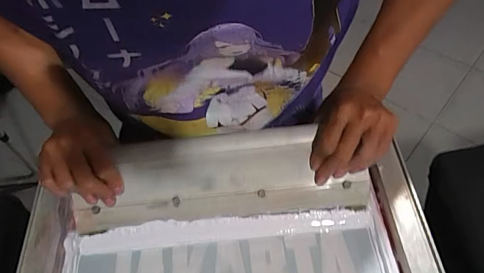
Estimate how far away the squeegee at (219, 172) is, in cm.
45.9
